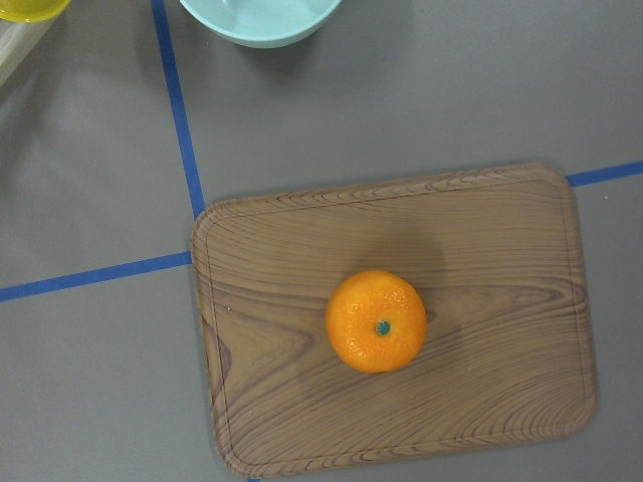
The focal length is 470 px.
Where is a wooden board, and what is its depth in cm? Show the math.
Location: (503, 231)
Edges: (205, 344), (586, 296)
Size in pixels = √((586 - 205)² + (344 - 296)²) = 384 px
Real size ≈ 29.7 cm
Depth = focal length × real size / size in pixels = 470 × 29.7 / 384 = 36.4 cm
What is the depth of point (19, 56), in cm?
35.3
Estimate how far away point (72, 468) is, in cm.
35.9
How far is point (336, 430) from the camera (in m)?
0.358
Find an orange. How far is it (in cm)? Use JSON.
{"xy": [378, 321], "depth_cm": 30.6}
